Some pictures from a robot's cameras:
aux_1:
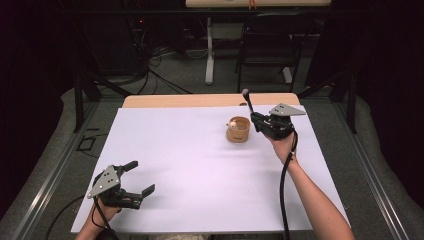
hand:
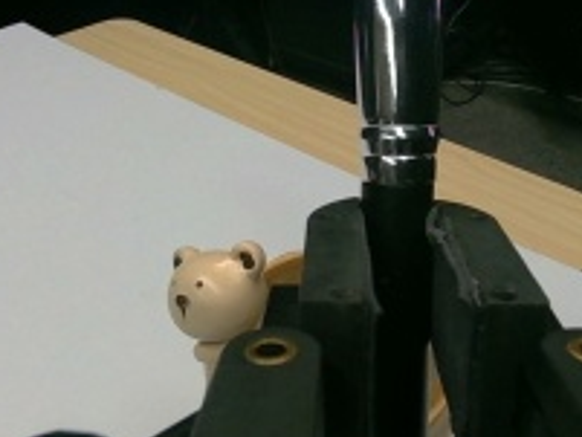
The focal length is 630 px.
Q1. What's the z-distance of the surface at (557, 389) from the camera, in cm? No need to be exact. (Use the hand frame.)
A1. 6

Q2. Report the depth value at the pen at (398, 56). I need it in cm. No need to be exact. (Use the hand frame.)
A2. 8

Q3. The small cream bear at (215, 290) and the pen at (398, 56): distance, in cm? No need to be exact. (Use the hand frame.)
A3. 10

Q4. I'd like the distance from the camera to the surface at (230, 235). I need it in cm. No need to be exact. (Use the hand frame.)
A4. 34

